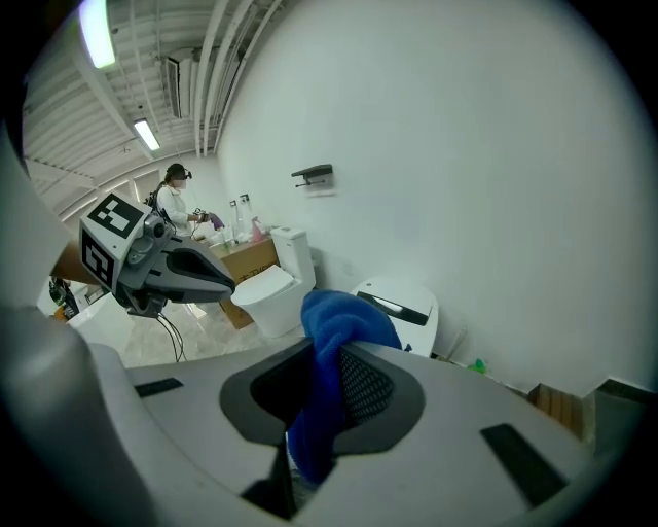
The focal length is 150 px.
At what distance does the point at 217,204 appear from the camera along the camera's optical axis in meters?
3.62

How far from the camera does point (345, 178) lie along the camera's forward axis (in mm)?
770

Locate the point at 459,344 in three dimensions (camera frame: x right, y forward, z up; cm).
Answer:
(66.4, 59.0, -40.3)

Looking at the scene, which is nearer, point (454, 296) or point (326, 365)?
point (326, 365)

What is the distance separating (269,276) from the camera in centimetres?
115.3

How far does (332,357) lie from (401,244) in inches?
27.69

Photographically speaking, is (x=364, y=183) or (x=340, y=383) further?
(x=364, y=183)

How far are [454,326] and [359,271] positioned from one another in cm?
61.7

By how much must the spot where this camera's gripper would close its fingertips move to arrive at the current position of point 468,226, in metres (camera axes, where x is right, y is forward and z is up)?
(0.514, 0.329, 0.187)

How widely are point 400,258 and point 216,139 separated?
4.37m

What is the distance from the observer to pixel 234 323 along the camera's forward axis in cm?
121.5

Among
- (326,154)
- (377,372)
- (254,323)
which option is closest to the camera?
(377,372)

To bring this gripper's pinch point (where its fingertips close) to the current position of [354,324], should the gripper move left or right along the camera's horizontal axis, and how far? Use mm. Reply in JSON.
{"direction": "right", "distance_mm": 25}

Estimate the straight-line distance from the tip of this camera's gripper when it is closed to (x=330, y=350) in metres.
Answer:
0.02

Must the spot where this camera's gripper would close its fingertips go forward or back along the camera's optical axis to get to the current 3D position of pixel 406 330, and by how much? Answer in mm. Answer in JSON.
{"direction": "forward", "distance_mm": 386}

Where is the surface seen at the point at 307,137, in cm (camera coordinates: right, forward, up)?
(-12.3, 82.6, 81.1)

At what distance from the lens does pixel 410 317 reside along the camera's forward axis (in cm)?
52.1

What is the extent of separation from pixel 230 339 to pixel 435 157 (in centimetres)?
177.0

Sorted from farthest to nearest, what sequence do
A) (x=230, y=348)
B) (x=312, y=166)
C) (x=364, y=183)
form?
(x=230, y=348) > (x=312, y=166) > (x=364, y=183)

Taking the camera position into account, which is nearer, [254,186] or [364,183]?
[364,183]

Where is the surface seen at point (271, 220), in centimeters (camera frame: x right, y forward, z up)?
(-65.6, 175.2, 51.7)

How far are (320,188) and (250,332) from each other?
127.9 cm

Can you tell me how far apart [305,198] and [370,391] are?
1184 millimetres

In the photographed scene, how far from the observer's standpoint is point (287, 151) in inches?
40.87

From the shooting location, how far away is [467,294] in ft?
1.67

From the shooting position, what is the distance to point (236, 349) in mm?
1063

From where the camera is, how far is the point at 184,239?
0.17 metres
